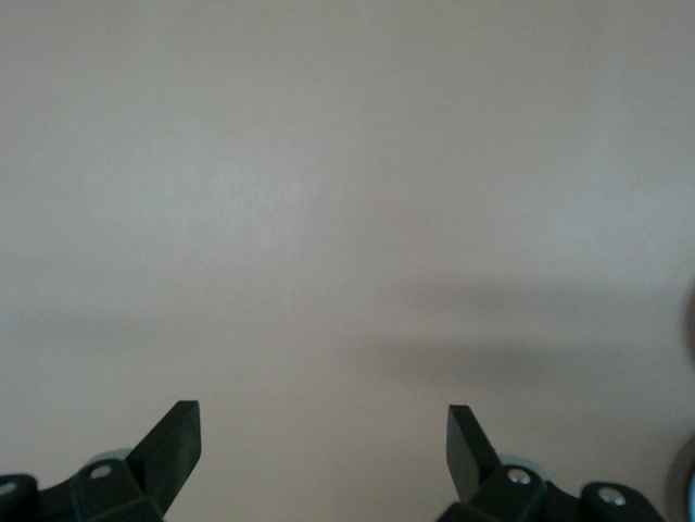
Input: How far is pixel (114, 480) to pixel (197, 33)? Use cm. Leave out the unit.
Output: 46.5
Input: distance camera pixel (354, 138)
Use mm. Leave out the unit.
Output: 448
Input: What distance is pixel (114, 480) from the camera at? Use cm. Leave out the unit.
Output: 10.4
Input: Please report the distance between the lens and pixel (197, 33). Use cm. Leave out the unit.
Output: 44.3
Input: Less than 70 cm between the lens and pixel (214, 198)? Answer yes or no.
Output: Yes.
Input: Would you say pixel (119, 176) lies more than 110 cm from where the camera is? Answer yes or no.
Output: No.
